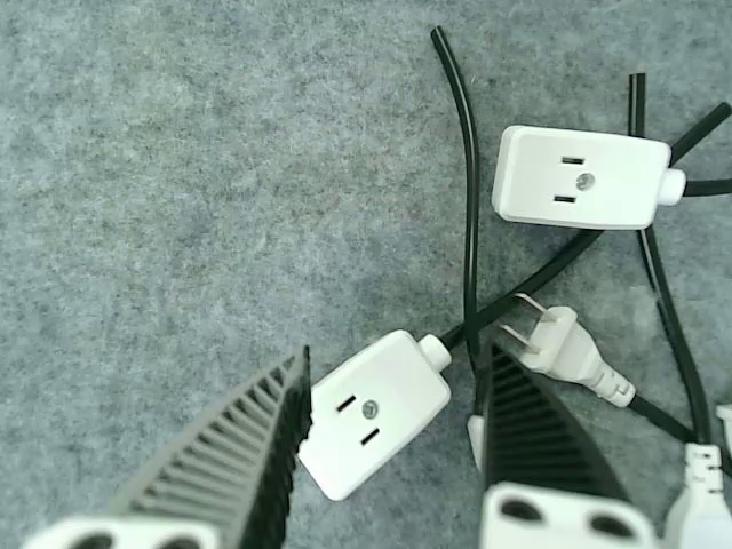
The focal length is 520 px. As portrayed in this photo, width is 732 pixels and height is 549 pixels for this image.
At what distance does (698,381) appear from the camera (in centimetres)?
17.5

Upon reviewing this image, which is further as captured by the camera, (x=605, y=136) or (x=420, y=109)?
(x=420, y=109)

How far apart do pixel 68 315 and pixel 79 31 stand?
0.333ft

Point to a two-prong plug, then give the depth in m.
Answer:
[566,353], 0.167 m

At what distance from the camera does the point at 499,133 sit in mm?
186

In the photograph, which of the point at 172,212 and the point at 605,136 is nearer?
the point at 605,136

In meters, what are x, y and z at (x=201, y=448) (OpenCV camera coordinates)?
(-0.028, 0.030, 0.089)

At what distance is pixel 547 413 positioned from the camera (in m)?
0.101

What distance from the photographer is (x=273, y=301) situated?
17.7cm

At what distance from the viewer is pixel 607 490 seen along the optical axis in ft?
0.269

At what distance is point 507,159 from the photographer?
16.2 cm

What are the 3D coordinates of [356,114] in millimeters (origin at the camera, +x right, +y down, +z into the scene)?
(-3, -57, 185)

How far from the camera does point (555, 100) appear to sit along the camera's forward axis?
0.616ft

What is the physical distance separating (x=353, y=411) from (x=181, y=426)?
61 millimetres

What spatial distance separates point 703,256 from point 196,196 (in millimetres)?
179

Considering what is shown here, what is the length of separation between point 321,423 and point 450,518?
0.192 ft

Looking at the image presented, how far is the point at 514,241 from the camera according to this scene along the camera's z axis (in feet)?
0.594
